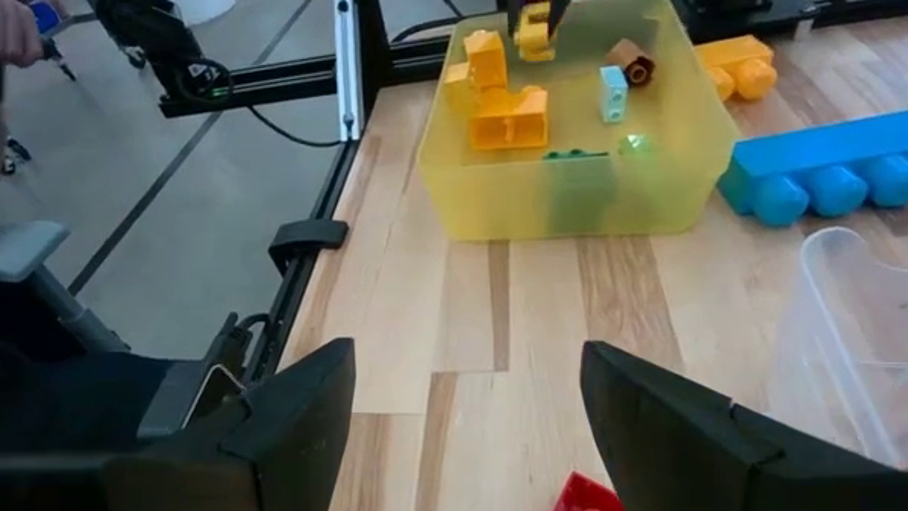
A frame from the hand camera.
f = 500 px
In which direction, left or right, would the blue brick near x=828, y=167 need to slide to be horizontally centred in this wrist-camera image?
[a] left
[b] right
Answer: [a]
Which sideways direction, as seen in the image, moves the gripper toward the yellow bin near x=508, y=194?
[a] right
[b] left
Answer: [a]
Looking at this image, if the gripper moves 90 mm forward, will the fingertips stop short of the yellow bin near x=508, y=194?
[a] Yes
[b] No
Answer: [a]
